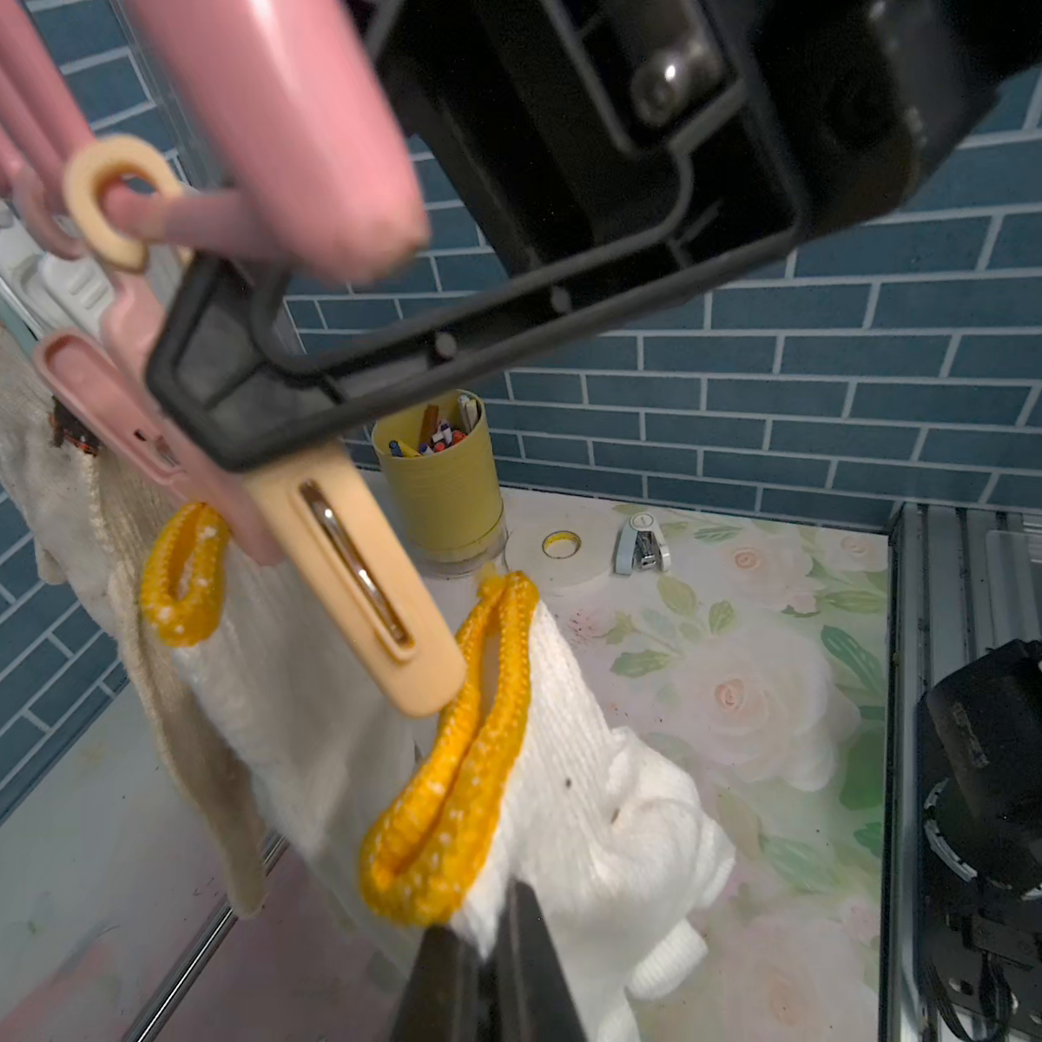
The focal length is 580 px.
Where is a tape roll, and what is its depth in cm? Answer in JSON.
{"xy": [559, 548], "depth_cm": 63.1}
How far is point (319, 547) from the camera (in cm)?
7.7
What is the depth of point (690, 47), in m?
0.061
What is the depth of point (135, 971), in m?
0.430
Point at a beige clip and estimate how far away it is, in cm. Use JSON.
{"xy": [310, 490], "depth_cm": 7.7}
